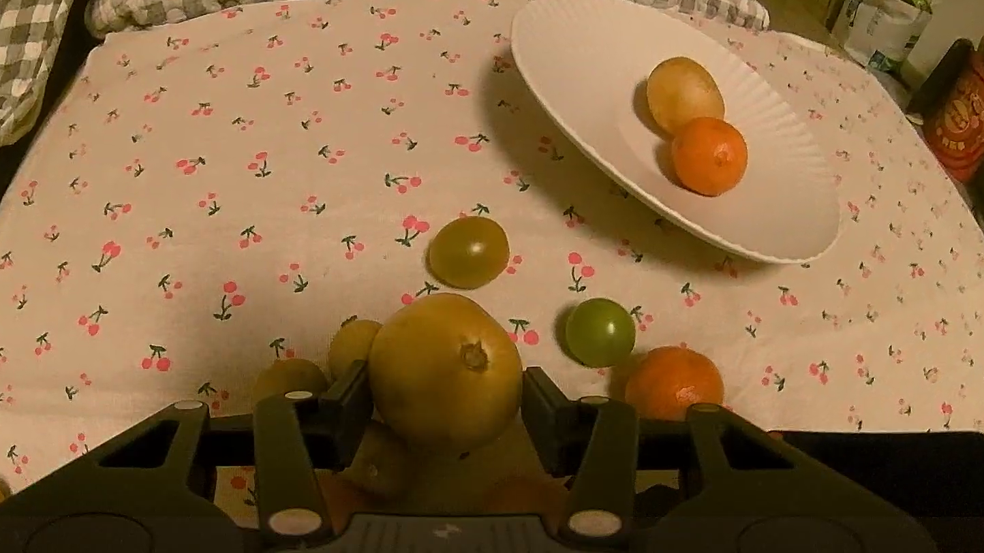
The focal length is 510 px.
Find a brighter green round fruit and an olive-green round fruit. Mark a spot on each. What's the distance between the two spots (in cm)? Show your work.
Brighter green round fruit: at (600, 332), depth: about 18.0 cm
Olive-green round fruit: at (468, 250), depth: about 19.6 cm
Difference across the image: about 5.7 cm
Depth difference = 19.6 - 18.0 = 1.6 cm
Straight-line distance = sqrt(difference across the image^2 + depth difference^2) = sqrt(5.7^2 + 1.6^2) = 5.9 cm
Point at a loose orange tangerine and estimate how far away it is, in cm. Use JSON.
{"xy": [673, 381], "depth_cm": 15.9}
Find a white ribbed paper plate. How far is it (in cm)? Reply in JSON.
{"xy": [597, 58], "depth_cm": 27.3}
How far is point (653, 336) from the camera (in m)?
0.201
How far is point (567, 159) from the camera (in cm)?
25.5
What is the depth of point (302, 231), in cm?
22.0
